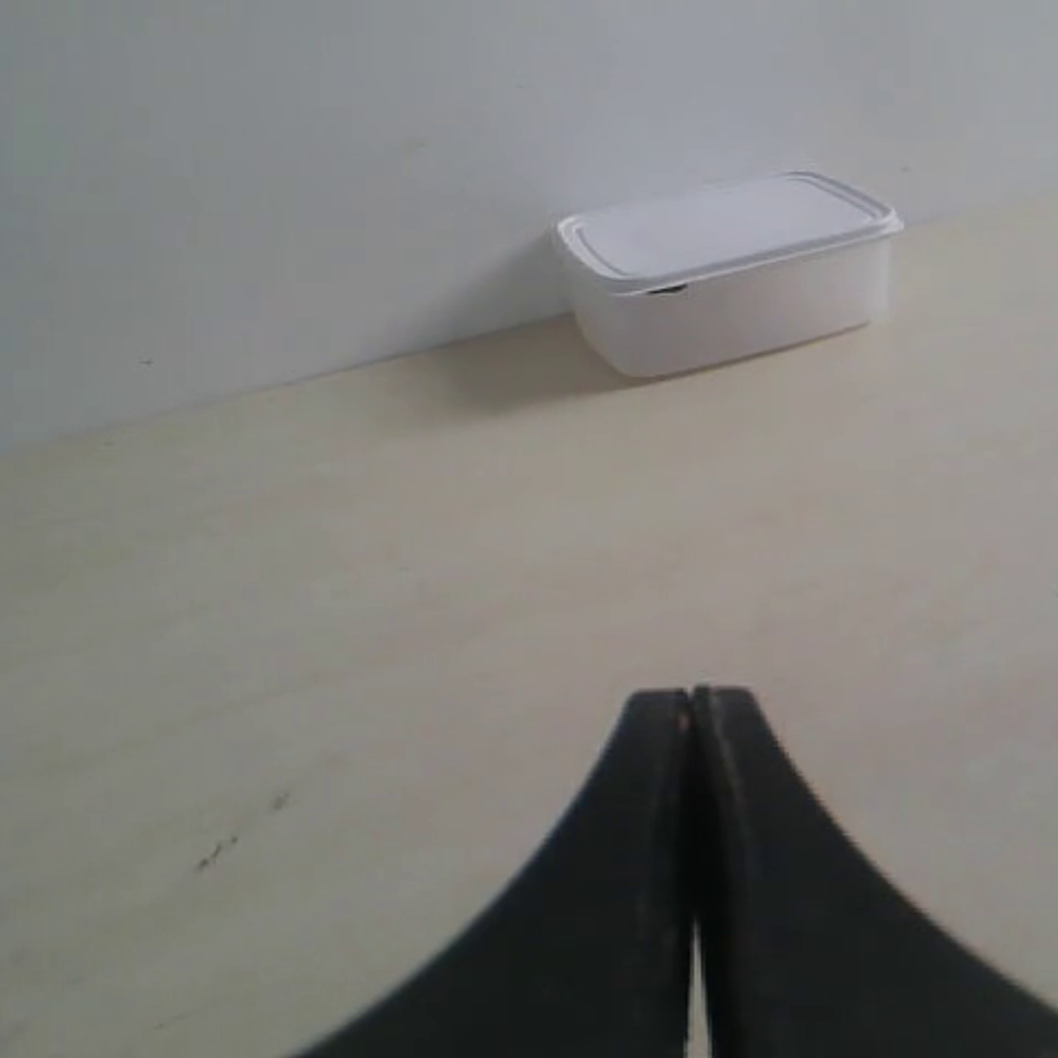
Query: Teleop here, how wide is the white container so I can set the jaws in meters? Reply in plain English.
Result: roughly 0.181m
